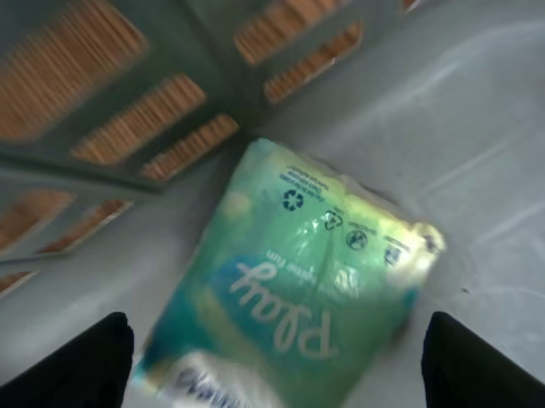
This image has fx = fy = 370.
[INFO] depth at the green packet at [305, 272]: 8.1 cm.
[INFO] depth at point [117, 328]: 8.1 cm.
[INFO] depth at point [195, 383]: 8.2 cm.
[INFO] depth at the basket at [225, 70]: 7.4 cm.
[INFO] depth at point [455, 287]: 10.5 cm.
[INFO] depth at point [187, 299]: 8.3 cm.
